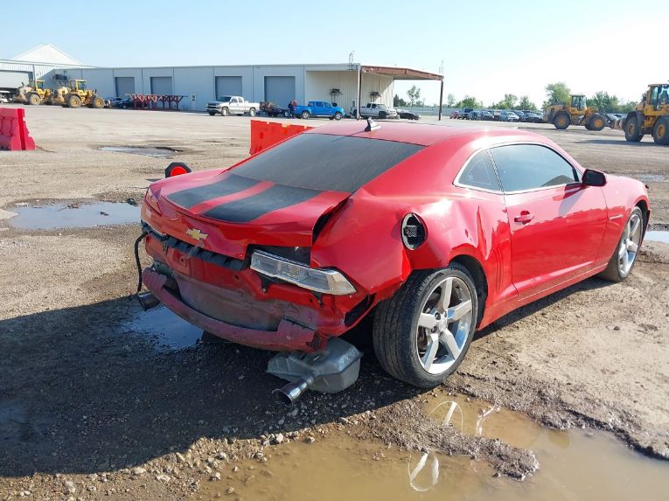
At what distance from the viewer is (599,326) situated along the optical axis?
4.72 m

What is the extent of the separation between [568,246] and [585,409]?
1.57m

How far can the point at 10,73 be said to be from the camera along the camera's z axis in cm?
6867

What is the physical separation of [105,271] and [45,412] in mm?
2557

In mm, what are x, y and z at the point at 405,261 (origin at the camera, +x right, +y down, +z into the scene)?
(382, 61, 3157)

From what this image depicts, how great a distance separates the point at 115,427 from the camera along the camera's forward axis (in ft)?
10.2

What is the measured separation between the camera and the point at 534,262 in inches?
167

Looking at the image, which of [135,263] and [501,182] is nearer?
[501,182]

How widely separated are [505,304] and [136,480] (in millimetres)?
2584

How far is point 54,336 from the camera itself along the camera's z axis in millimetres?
4159

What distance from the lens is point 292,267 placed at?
3.00 metres

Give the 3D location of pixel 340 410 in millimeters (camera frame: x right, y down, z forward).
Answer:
(36, 920, 3367)

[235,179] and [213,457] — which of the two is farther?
[235,179]

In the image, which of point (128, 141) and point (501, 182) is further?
point (128, 141)

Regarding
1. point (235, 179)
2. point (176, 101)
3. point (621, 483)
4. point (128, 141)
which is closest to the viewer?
point (621, 483)

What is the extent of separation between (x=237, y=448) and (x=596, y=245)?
359 cm

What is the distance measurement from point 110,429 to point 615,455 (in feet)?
8.68

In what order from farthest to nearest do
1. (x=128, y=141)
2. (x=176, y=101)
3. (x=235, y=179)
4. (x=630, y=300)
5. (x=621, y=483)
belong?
(x=176, y=101), (x=128, y=141), (x=630, y=300), (x=235, y=179), (x=621, y=483)

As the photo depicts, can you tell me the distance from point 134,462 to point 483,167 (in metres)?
2.80

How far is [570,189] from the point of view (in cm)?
468

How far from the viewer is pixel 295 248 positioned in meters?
3.07

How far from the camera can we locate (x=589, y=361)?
4.08 meters

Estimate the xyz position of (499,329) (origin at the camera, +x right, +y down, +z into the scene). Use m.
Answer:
(1.31, 0.62, 4.62)
